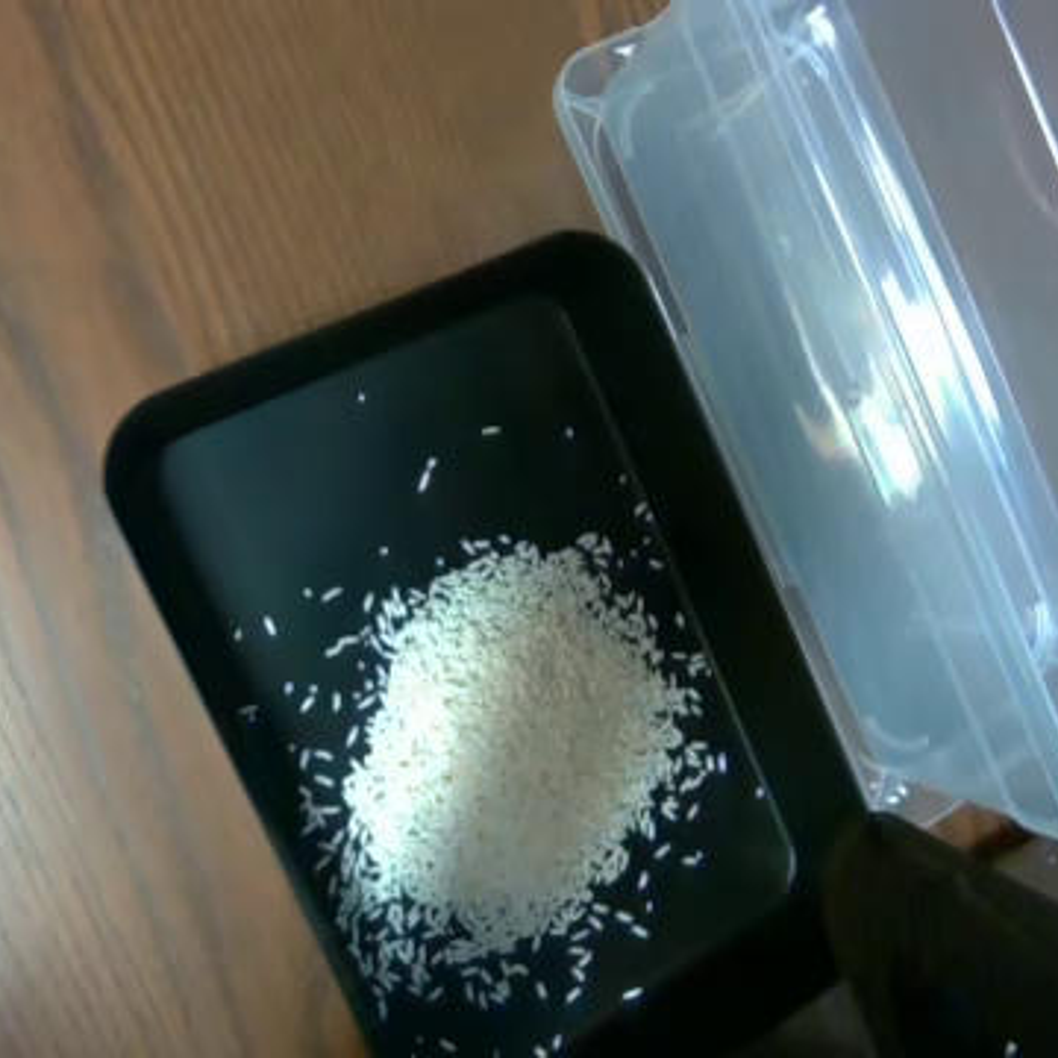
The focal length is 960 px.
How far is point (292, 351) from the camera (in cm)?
29.4
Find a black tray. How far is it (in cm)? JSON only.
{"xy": [183, 468], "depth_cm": 30.5}
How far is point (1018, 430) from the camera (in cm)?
37.6
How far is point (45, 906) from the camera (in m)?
0.29
